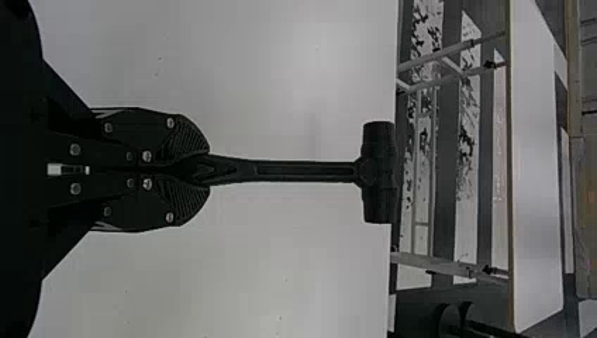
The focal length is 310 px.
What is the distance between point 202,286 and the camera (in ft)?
1.018

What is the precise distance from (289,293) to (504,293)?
328.2 centimetres

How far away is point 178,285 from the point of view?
0.296m

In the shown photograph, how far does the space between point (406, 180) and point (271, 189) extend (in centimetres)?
168.7

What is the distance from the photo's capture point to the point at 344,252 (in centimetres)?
44.4

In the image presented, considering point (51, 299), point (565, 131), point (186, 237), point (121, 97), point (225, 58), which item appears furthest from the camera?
point (565, 131)

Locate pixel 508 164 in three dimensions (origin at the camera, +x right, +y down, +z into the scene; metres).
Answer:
(0.660, -0.012, 0.974)

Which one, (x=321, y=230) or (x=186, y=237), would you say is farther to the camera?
(x=321, y=230)

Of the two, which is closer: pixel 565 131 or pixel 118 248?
pixel 118 248

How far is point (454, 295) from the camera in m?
2.237

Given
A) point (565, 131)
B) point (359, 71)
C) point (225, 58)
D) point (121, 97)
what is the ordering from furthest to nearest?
point (565, 131) → point (359, 71) → point (225, 58) → point (121, 97)

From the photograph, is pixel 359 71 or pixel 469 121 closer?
pixel 359 71

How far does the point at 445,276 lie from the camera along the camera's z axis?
2175 millimetres

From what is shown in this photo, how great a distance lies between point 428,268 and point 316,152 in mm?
1116

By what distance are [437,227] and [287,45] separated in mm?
2065

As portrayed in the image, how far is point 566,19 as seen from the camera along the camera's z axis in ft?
17.956

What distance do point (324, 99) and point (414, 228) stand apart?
4.643ft

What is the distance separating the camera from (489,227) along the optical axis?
2718 millimetres

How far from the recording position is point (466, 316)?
233.1 centimetres

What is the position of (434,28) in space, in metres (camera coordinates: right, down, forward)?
(0.981, -1.039, 2.272)

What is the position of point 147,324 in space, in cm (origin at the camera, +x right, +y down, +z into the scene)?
(-14.2, 14.3, 27.6)

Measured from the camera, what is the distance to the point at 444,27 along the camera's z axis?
7.796ft

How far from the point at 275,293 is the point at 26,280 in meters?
0.278
